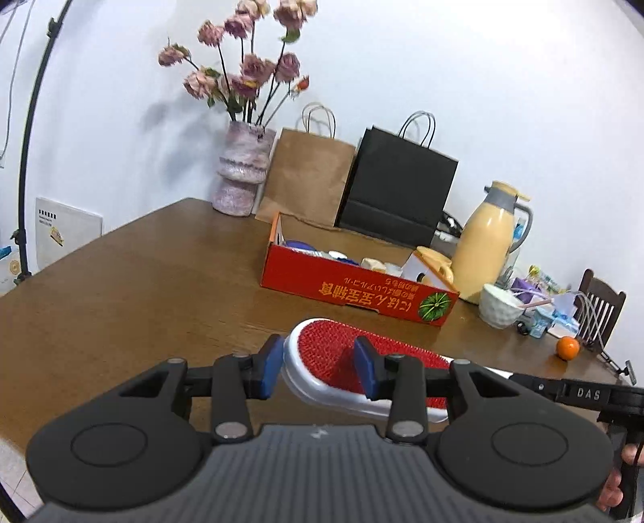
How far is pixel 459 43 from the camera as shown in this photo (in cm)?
65.2

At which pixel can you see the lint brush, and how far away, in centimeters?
(322,354), 14.5 centimeters

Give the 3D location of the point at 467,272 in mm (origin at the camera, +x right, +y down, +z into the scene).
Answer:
(361, 10, 676)

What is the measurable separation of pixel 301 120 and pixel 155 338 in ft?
2.279

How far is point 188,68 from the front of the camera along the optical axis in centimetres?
68.2

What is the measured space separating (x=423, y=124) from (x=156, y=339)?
2.726 feet

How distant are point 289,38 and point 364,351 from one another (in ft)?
1.965

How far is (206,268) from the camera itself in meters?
0.439

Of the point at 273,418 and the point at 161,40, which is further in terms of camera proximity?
the point at 161,40

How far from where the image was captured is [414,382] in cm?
8.1

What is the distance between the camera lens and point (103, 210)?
0.825m

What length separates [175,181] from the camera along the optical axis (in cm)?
80.7

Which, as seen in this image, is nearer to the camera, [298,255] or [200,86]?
[298,255]

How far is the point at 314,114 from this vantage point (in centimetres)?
74.9

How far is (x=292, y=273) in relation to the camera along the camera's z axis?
0.428 m

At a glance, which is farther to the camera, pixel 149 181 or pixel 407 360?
pixel 149 181

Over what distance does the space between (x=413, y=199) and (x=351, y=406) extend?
681 mm

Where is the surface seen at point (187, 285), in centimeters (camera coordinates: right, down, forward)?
(-17.8, 2.4, 37.4)
